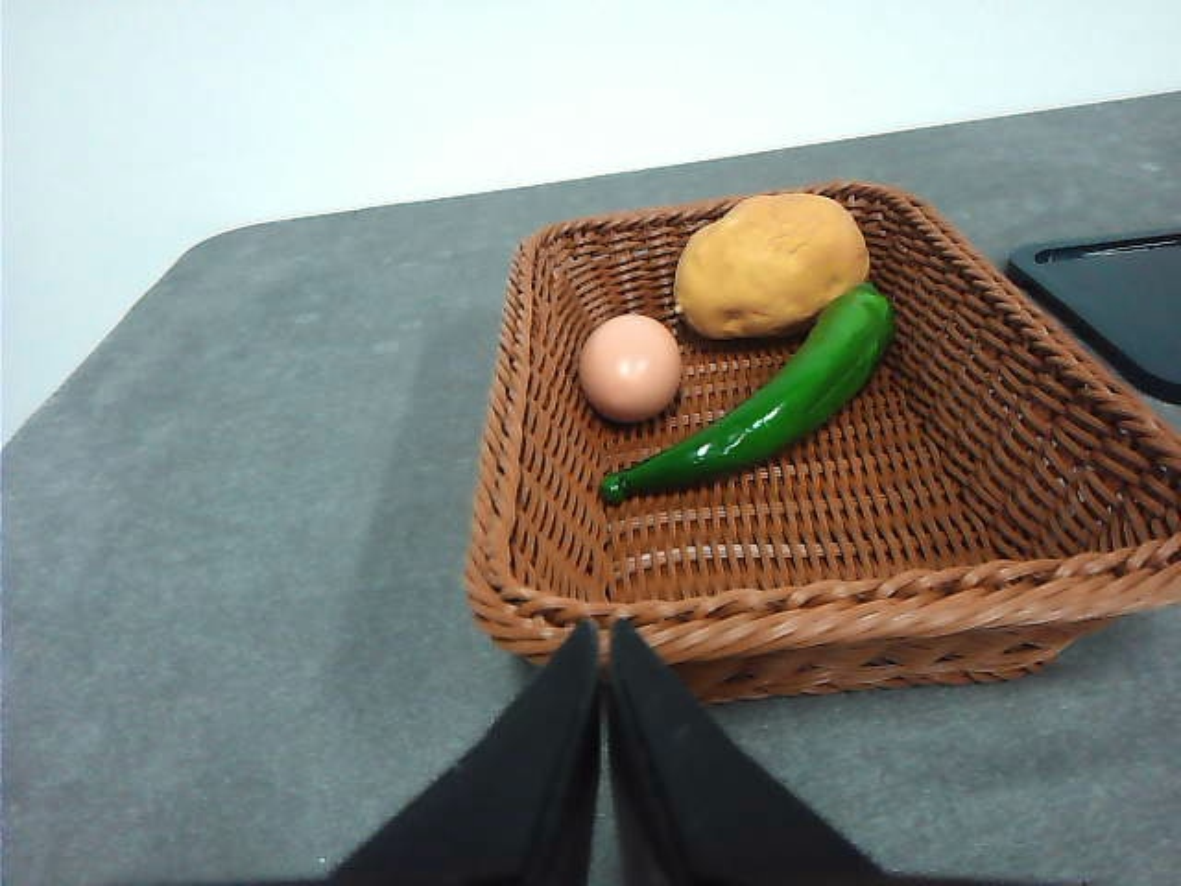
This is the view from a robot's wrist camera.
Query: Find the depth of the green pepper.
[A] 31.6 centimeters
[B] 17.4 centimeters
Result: A
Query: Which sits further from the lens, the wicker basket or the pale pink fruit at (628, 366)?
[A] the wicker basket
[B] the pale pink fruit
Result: B
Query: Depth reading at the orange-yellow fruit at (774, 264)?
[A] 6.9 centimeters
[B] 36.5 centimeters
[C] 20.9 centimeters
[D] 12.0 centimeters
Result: B
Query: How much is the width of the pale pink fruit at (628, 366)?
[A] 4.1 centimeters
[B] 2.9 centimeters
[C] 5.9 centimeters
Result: A
